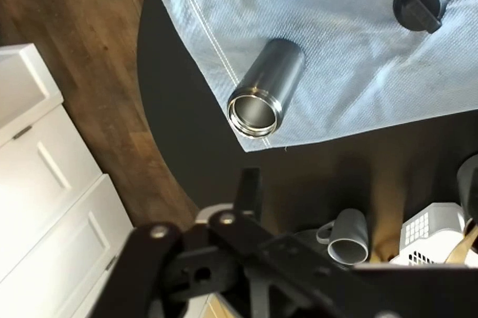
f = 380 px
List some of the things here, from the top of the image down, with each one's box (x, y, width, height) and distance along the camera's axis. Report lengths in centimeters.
1. gray metal tumbler: [227, 39, 78, 99]; 57.0 cm
2. gray mug: [316, 209, 52, 56]; 81.9 cm

